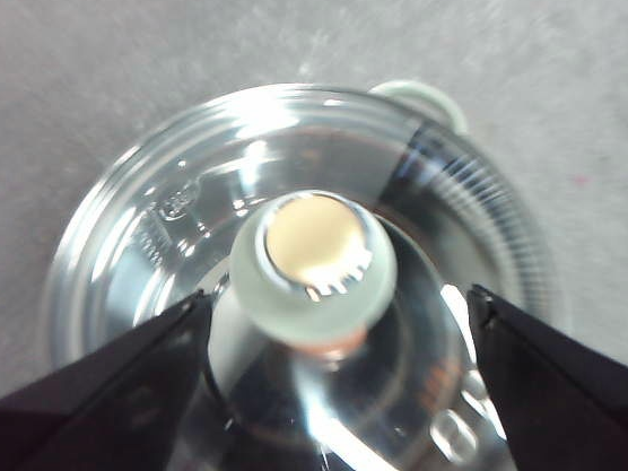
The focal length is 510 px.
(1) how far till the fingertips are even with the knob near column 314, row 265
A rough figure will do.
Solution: 6 centimetres.
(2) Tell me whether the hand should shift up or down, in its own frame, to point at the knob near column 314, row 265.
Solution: Down.
